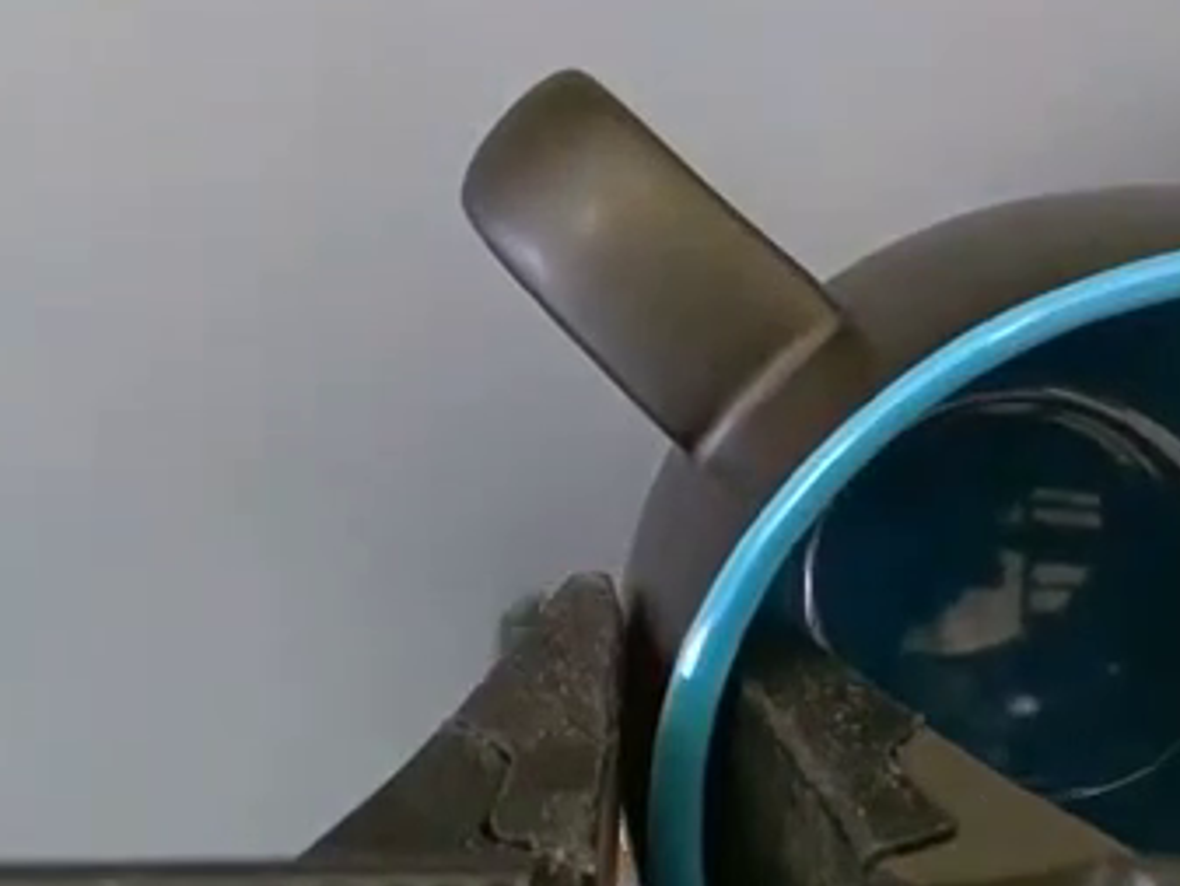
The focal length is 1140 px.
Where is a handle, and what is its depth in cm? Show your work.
Pixel: (705, 323)
Edge pixels: (587, 352), (730, 209)
Size in the image = sqrt((730 - 587)^2 + (352 - 209)^2) = 202 px
Physical size: about 1.7 cm
Depth = focal length * physical size / size in the image = 1140 * 1.7 / 202 = 9.6 cm
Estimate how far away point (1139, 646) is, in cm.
13.5
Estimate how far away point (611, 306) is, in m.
0.094
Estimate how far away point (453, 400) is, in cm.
26.5
